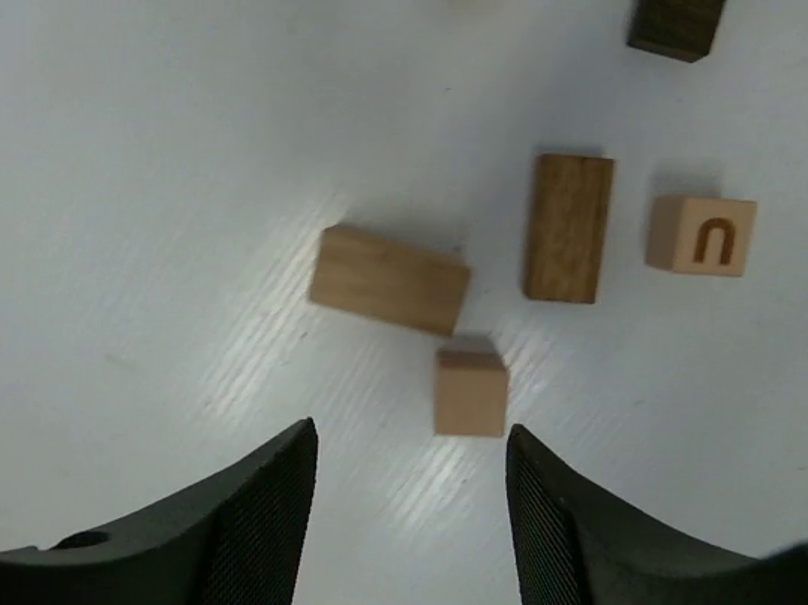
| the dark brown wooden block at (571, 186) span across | 30 millimetres. |
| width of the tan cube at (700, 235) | 38 millimetres. |
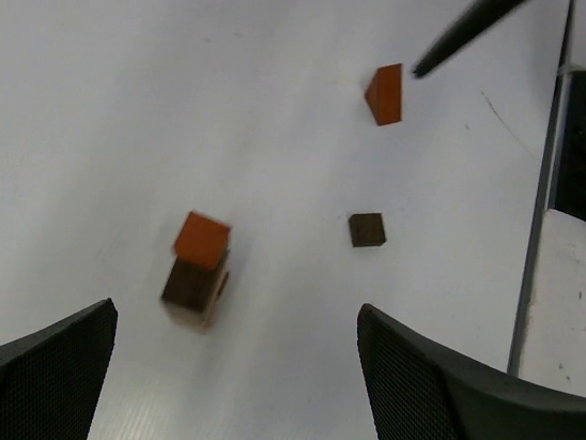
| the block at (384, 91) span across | 38 millimetres. |
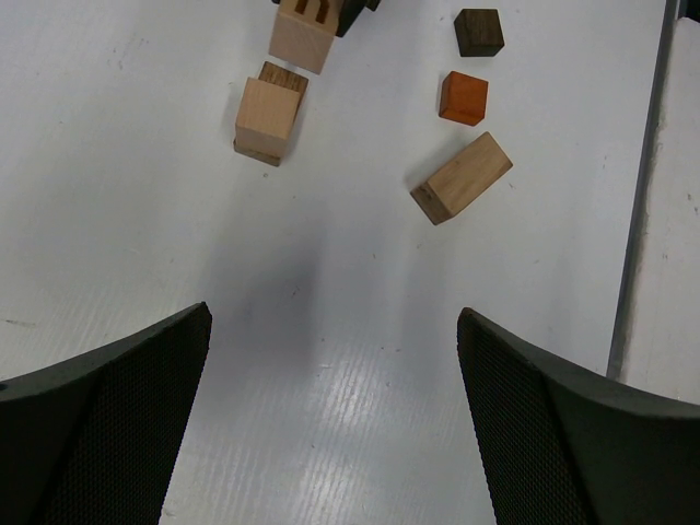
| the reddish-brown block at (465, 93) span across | 32 millimetres. |
